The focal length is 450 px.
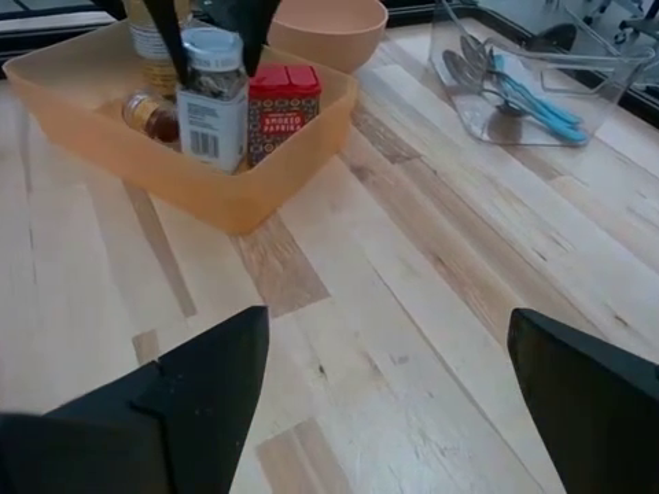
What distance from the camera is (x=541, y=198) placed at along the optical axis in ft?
1.401

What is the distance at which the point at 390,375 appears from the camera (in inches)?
11.41

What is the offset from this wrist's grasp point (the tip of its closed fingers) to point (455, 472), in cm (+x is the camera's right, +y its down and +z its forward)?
(5.7, 11.0, 14.3)

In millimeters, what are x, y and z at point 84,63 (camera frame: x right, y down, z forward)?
(-245, -184, 457)

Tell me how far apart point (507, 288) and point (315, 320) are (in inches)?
6.09

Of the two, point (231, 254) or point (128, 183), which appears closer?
point (231, 254)

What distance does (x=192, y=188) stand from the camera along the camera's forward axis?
1.149ft

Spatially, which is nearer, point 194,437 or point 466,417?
point 194,437

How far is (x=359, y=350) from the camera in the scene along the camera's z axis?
30.0 centimetres

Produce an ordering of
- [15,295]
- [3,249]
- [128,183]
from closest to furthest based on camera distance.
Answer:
[15,295], [3,249], [128,183]

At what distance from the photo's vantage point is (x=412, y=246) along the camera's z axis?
0.371 metres

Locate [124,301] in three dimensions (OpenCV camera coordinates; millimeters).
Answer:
(-142, 38, 315)

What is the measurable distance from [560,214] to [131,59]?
473 mm

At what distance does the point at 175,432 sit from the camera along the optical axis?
63mm

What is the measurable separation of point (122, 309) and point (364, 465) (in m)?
0.190

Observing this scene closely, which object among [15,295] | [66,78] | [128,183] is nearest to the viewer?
[15,295]

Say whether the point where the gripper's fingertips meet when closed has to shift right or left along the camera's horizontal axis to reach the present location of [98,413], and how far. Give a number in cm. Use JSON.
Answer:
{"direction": "left", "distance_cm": 4.5}

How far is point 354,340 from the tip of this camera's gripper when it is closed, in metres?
0.203

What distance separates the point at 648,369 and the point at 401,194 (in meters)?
0.352

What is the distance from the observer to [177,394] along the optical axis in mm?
65

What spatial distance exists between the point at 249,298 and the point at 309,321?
47 millimetres

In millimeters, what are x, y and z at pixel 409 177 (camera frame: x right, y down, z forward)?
(79, -67, 433)

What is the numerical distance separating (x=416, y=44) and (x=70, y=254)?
53.9 cm

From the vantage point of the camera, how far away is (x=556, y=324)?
9.3 cm

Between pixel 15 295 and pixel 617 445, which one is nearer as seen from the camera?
pixel 617 445

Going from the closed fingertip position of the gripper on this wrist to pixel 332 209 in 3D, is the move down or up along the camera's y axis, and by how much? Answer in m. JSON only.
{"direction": "up", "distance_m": 0.052}

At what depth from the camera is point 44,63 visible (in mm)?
422
